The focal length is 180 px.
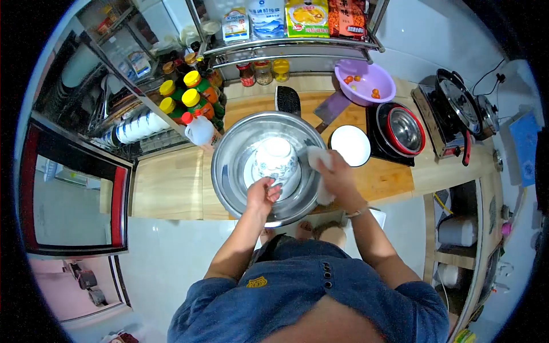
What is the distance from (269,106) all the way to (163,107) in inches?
15.00

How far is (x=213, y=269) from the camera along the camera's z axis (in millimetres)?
320

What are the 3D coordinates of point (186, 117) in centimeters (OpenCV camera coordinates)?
(-26.6, -15.1, 41.5)

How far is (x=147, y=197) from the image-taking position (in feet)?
1.778

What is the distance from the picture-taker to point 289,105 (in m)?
0.622

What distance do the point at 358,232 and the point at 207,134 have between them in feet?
1.627

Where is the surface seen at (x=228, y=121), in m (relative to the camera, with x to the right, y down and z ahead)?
(-0.207, -0.196, 0.633)

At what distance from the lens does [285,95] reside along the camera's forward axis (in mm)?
646

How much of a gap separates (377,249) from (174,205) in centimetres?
66.2

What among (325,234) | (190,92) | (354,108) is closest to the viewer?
(190,92)

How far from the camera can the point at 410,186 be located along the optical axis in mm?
556

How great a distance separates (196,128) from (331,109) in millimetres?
481

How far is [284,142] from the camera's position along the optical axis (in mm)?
496

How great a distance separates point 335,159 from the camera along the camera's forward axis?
1.163 ft

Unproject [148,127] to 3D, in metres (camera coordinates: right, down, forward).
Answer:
(-0.479, -0.160, 0.480)

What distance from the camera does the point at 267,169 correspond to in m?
0.488

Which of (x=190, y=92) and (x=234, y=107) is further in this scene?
(x=234, y=107)

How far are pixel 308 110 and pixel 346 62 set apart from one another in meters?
0.321

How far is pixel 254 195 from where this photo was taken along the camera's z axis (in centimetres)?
39.7

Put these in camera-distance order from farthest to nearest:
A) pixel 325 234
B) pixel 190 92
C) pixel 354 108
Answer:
pixel 325 234 > pixel 354 108 > pixel 190 92

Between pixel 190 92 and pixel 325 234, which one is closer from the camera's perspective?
pixel 190 92

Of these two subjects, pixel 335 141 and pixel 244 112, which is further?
pixel 244 112

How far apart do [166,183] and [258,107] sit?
45.8 centimetres
